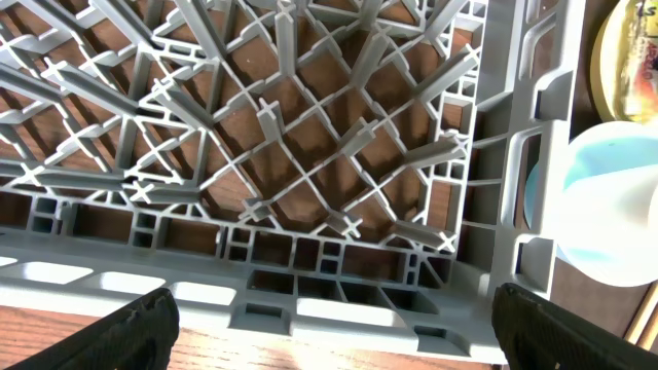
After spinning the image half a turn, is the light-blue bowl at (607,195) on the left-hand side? yes
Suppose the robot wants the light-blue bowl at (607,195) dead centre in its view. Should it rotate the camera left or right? right
